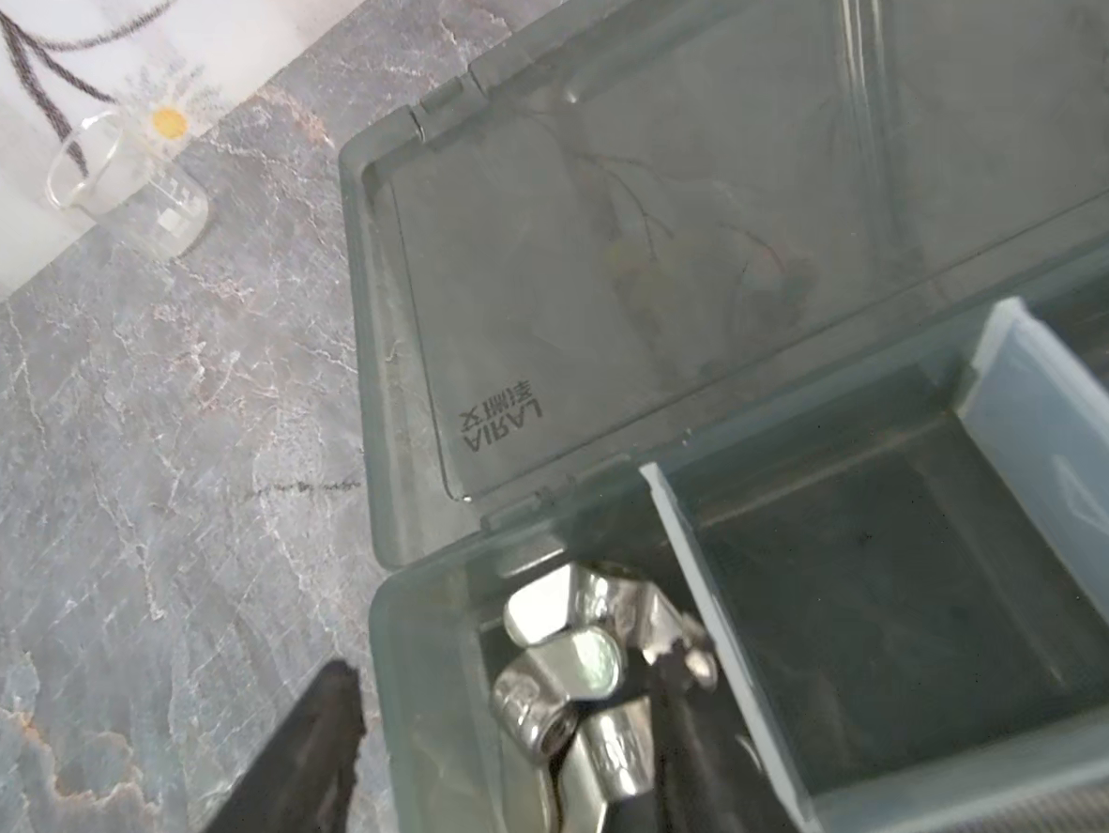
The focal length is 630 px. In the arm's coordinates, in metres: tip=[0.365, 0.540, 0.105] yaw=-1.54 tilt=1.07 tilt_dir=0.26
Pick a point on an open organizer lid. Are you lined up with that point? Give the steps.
Open organizer lid: at (692, 213)
Spot straight below the gripper: (594, 725)
Gap right in the image ≈ 0.041 m
Gap up in the image ≈ 0.141 m
Image right, in the arm's axes = (cos(yaw), sin(yaw)) = (cos(-1.54), sin(-1.54)) = (0.031, -1.000)
Image up, in the arm's axes = (-sin(yaw), cos(yaw)) = (1.000, 0.031)
Move = gap right × image right + gap up × image up = 0.041 × (0.031, -1.000) + 0.141 × (1.000, 0.031) = (0.142, -0.037) m
Target = tip + move = (0.365, 0.540) + (0.142, -0.037) = (0.507, 0.503) m
Distance to move = √(0.142² + (-0.037)²) = 0.147 m
Lined up (within 0.02 m)? 0.147 ≥ 0.02, so no
